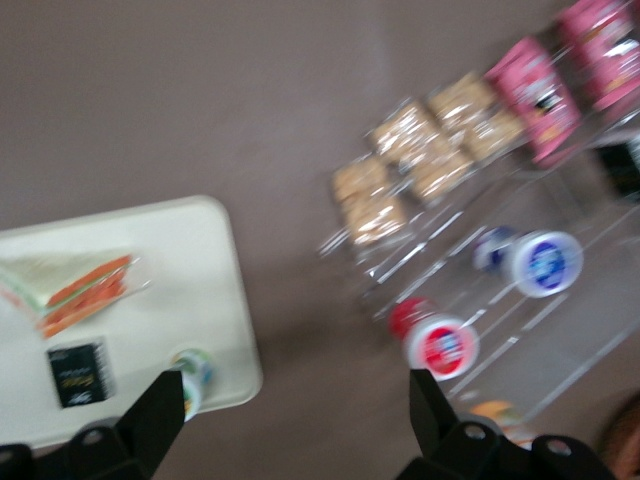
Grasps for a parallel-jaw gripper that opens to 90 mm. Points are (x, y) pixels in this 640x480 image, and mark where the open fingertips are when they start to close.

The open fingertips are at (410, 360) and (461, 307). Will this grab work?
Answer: Yes

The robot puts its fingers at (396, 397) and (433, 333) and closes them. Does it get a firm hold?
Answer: No

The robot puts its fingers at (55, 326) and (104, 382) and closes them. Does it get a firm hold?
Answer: No

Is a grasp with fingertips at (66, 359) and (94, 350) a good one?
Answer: No

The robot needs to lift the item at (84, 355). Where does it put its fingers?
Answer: [[44, 367], [115, 343]]

